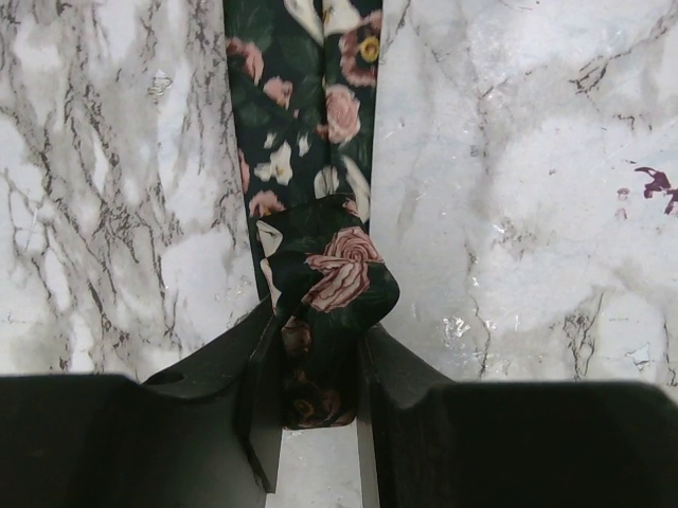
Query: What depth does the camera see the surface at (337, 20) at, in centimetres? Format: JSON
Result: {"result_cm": 13.6}
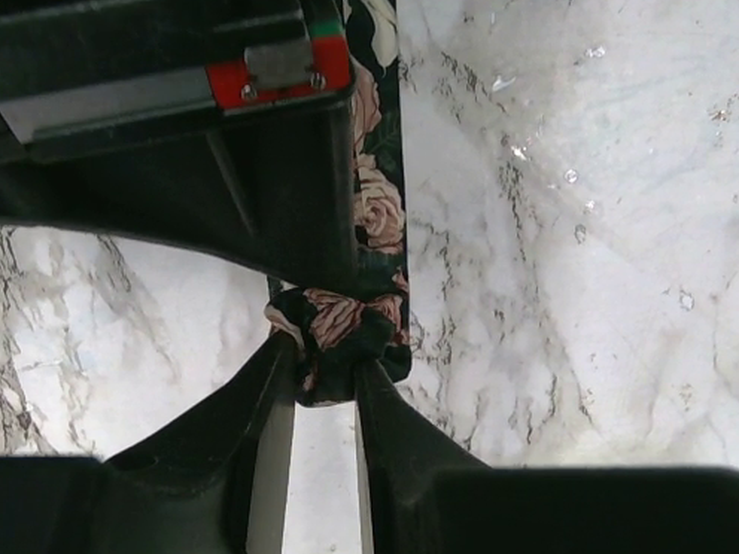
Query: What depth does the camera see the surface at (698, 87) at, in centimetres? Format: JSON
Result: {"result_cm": 16.4}
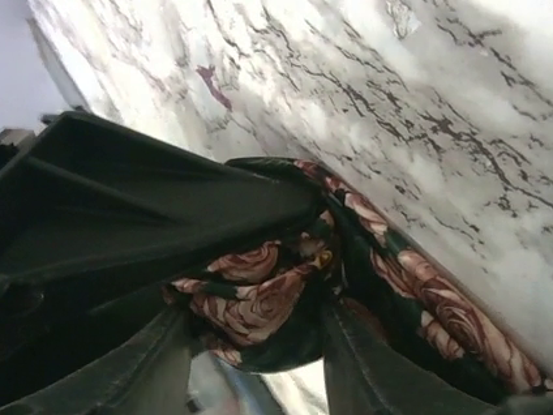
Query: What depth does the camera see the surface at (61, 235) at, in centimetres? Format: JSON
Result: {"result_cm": 13.3}
